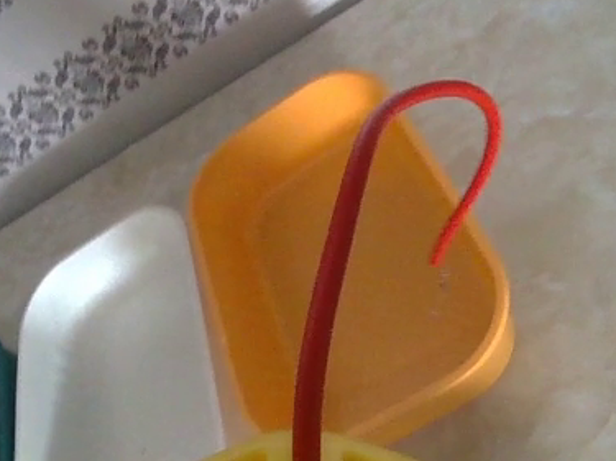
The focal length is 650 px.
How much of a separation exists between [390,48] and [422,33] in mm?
29

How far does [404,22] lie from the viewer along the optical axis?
0.534m

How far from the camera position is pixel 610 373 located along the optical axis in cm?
33.7

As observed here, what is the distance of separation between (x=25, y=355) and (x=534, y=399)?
0.355 meters

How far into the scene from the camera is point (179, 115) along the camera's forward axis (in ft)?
2.077

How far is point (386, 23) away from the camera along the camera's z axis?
545mm

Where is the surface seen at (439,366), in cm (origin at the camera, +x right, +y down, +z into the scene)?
(7.7, 8.0, 38.1)

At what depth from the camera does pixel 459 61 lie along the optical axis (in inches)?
19.12

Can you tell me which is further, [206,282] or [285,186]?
[285,186]

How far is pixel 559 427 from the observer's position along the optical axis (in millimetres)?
337

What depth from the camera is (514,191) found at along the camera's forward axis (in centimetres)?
41.3

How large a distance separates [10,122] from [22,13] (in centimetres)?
12.5

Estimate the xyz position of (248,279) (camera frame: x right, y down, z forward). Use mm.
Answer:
(-42, 35, 462)

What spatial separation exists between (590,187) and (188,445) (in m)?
0.310

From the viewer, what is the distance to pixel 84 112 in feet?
2.095

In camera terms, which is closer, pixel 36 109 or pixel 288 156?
pixel 288 156

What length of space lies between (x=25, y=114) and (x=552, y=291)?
51.0 centimetres

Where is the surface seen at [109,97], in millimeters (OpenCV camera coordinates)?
(-196, -131, 631)

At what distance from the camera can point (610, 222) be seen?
373 mm

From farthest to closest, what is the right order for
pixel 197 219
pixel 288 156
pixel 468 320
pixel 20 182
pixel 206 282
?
1. pixel 20 182
2. pixel 288 156
3. pixel 197 219
4. pixel 206 282
5. pixel 468 320

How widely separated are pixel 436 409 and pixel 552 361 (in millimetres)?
71

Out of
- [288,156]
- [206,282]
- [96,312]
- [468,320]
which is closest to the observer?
[468,320]
